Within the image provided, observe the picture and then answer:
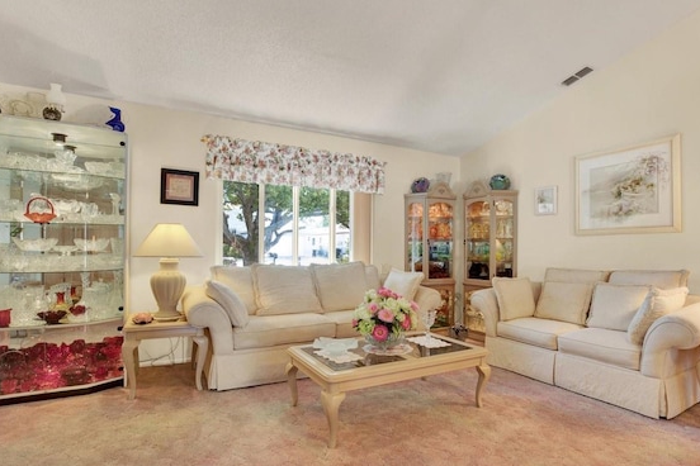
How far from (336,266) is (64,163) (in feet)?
8.33

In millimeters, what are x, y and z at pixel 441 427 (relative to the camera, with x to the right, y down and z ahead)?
(573, 1208, 2399)

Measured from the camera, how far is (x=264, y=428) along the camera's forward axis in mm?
2409

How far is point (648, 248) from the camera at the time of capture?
11.2ft

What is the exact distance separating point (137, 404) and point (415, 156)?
400 cm

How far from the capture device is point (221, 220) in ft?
13.2

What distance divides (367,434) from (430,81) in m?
2.98

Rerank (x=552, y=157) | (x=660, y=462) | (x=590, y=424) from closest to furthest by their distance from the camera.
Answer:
(x=660, y=462), (x=590, y=424), (x=552, y=157)

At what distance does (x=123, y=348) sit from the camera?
2.92 meters

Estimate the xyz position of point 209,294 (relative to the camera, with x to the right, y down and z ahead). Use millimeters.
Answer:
(-1115, 494, 3169)

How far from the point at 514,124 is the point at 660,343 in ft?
9.69

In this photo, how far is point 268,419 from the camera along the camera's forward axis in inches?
99.7

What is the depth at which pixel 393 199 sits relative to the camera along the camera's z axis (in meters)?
5.01

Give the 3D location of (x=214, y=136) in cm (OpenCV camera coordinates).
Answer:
(-133, -96, 396)

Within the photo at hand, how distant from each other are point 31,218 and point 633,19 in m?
4.89

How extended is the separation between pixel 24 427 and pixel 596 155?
16.5 feet

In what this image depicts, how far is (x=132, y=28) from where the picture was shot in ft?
9.06

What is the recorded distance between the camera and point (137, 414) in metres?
2.63

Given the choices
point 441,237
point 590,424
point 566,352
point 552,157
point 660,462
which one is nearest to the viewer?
point 660,462

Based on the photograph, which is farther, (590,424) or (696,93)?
(696,93)

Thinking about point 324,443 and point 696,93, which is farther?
point 696,93

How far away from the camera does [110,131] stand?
3262mm

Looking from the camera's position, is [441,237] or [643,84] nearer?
[643,84]
